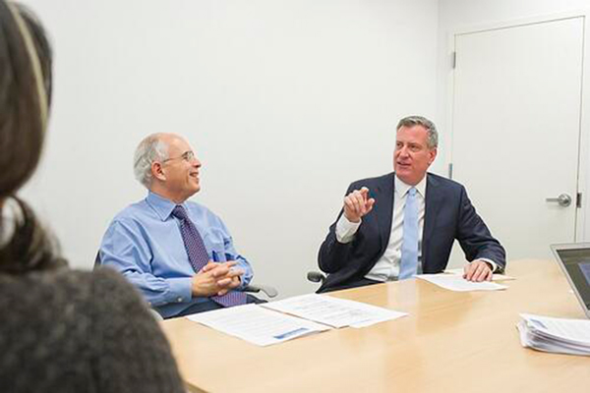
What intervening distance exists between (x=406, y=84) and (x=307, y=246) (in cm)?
150

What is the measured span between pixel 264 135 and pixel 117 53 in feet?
3.18

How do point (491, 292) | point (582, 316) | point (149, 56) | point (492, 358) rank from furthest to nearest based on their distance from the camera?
point (149, 56) > point (491, 292) > point (582, 316) > point (492, 358)

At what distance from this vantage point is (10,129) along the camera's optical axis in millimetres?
510

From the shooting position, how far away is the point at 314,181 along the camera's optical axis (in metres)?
3.68

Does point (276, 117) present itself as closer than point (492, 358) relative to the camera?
No

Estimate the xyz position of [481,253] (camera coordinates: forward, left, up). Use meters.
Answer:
(2.70, -0.87, -0.27)

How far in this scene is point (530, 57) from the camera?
4.05 metres

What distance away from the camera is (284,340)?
58.7 inches

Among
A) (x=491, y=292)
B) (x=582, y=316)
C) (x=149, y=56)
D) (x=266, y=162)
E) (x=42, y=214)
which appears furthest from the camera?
(x=266, y=162)

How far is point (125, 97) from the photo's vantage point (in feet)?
9.03

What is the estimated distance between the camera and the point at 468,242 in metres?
2.87

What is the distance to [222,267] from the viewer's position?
2.25 meters

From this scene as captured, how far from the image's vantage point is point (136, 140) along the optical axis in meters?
2.80

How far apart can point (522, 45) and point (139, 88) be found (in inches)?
108

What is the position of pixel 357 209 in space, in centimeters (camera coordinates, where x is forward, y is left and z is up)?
(247, -27, -6)

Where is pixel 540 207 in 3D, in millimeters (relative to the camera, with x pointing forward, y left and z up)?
(4043, -1720, -79)

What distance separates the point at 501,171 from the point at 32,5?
323 cm

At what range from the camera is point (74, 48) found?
2.57 m

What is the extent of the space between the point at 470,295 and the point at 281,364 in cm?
101

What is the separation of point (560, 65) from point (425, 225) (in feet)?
6.34
